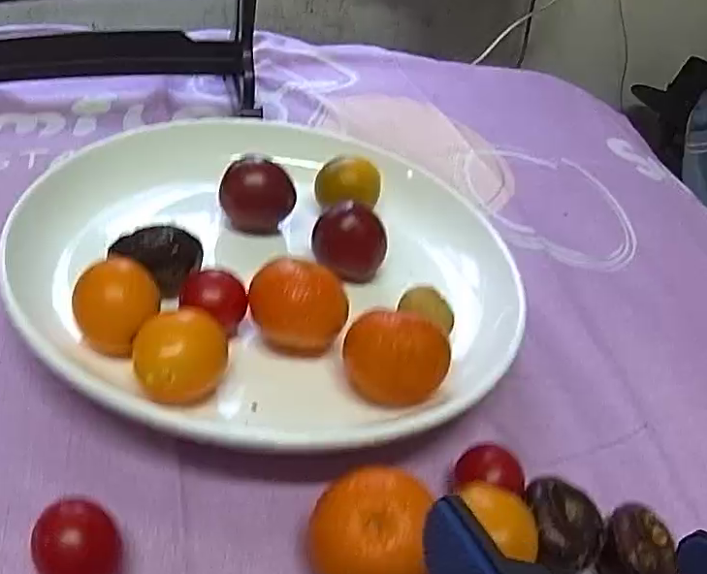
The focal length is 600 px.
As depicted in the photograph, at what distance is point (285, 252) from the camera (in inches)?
12.58

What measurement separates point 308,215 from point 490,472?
19.1 centimetres

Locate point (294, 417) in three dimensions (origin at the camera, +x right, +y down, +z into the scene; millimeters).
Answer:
(-23, 52, 234)

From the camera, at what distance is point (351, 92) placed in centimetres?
50.8

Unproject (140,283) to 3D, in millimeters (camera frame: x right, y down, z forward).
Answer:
(-85, -2, 227)

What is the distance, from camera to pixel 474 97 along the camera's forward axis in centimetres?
55.6

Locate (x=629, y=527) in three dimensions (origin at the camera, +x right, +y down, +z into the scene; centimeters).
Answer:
(11.9, 9.2, 21.3)

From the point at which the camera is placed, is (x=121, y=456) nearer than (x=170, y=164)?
Yes

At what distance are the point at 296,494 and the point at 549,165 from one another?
37.3 centimetres

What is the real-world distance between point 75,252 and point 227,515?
162 millimetres

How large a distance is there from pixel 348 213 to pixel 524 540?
17.6 cm

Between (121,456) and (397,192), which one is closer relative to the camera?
(121,456)

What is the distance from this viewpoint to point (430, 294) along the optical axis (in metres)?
0.278

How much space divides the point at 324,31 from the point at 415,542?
107.2 cm

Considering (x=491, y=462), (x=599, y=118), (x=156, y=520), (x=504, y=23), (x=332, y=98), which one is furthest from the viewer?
(x=504, y=23)

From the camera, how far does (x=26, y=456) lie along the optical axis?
196 millimetres

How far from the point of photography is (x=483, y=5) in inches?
43.46

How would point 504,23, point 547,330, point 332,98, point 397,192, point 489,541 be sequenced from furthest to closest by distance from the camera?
point 504,23, point 332,98, point 397,192, point 547,330, point 489,541

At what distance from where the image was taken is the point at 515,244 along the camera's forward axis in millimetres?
381

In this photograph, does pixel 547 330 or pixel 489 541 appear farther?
pixel 547 330

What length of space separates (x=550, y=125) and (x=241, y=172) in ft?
1.189

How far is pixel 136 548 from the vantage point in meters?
0.182

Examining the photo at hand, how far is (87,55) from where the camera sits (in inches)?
16.44
